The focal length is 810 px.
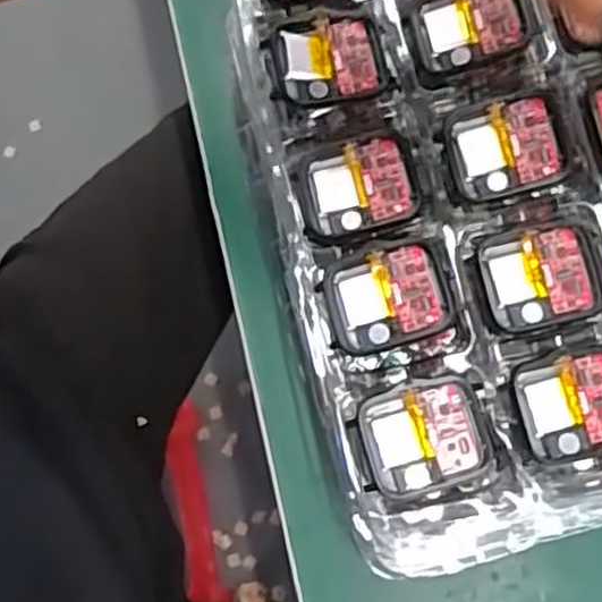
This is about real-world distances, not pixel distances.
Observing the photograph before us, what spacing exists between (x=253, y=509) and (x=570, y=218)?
85.2cm

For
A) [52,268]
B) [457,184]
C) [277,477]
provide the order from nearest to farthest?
[457,184] < [277,477] < [52,268]

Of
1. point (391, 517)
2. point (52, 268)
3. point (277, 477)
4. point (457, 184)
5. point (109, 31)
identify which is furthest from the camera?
point (109, 31)

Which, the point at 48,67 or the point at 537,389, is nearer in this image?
the point at 537,389

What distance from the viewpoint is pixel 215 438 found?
3.595 ft

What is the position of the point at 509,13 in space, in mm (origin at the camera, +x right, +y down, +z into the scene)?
(80, -110, 309)

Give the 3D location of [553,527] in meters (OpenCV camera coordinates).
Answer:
(0.096, 0.087, 0.303)

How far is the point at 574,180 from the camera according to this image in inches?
11.53

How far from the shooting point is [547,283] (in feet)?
0.956

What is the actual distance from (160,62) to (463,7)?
0.916 metres

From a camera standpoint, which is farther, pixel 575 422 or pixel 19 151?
pixel 19 151

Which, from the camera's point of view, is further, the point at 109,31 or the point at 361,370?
the point at 109,31

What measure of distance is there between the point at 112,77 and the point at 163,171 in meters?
0.608

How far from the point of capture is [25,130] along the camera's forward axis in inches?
46.93

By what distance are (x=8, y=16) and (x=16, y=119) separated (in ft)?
0.461

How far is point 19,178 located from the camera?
118.8 centimetres

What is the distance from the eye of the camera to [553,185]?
11.58 inches

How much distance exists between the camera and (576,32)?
309mm

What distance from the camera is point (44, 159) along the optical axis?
118.5 centimetres

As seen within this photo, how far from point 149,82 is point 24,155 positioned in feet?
0.687

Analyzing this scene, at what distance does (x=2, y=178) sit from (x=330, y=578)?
985mm

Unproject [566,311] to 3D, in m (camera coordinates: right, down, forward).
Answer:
(0.096, 0.004, 0.289)

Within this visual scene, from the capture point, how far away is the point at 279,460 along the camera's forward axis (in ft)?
1.233
